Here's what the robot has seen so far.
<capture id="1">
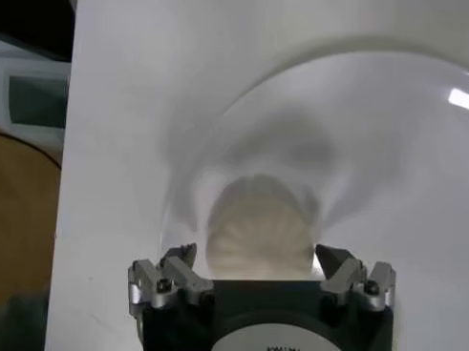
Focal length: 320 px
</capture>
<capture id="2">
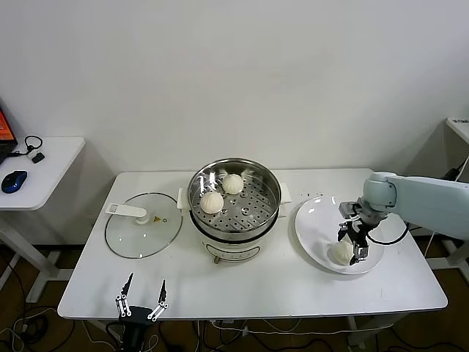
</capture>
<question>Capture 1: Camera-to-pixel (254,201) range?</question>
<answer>The camera is 23.1 cm from pixel (254,201).</answer>
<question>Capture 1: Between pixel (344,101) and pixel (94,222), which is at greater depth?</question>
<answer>The more distant is pixel (94,222).</answer>
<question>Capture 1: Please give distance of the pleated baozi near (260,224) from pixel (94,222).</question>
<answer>It's about 15.2 cm.</answer>
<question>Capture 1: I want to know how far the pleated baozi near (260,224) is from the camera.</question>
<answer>I'd say 21.4 cm.</answer>
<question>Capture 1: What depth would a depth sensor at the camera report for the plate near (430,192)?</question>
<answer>Maybe 24.0 cm.</answer>
